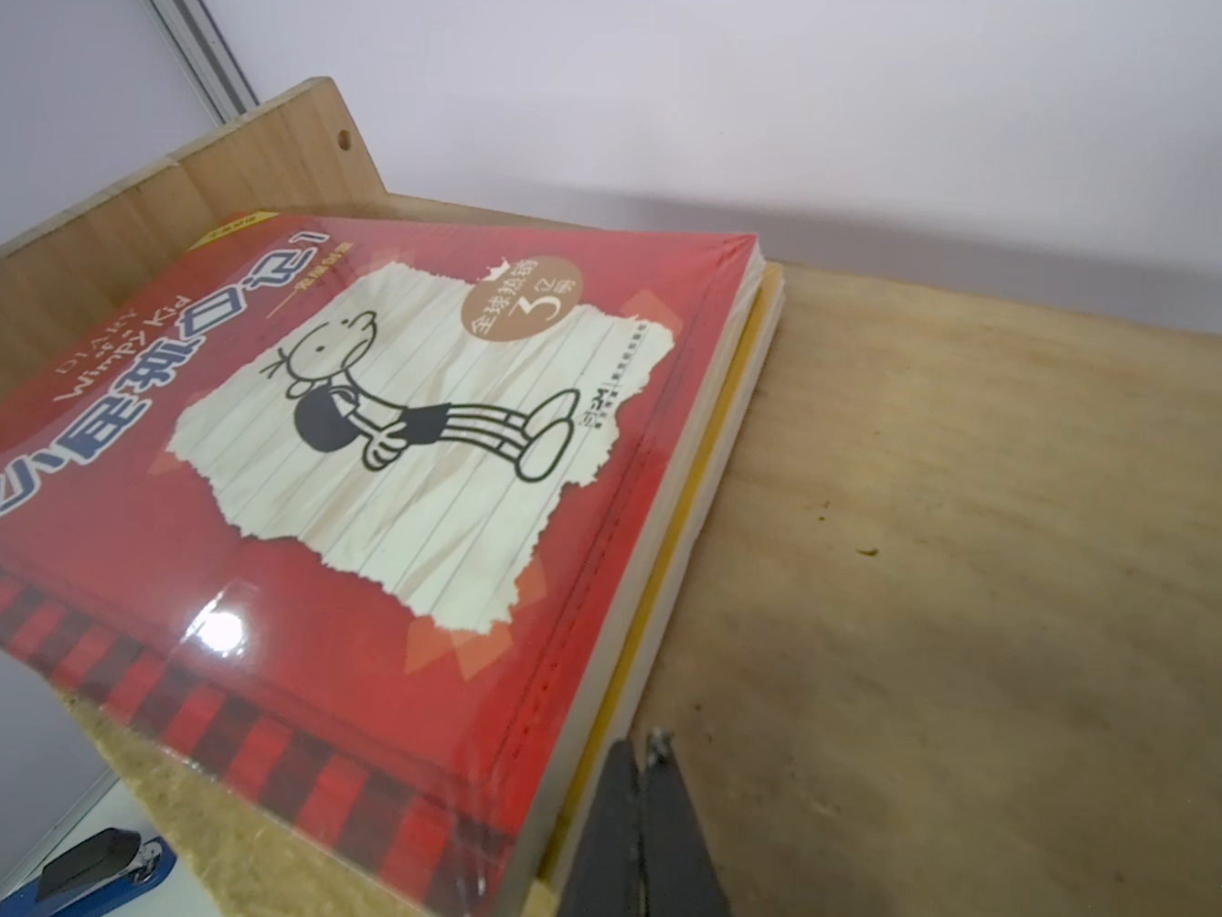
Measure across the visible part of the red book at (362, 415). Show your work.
Physical size ≈ 14.4 cm
Edges: (163, 745), (477, 228)
Apparent size = √((477 - 163)² + (745 - 228)²) = 605 px
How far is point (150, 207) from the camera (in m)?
0.23
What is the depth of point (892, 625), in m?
0.12
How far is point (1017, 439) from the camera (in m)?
0.14
